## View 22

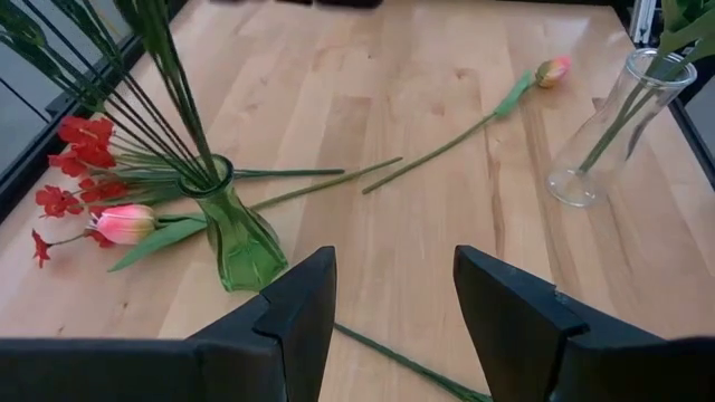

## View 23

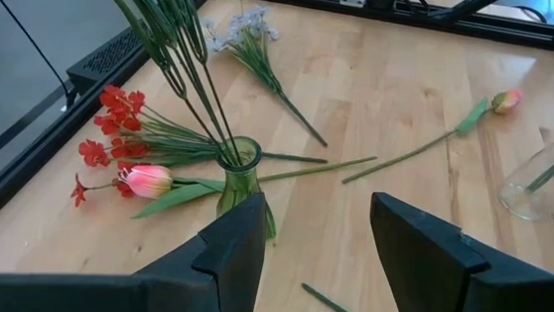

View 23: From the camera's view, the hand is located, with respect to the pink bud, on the right.
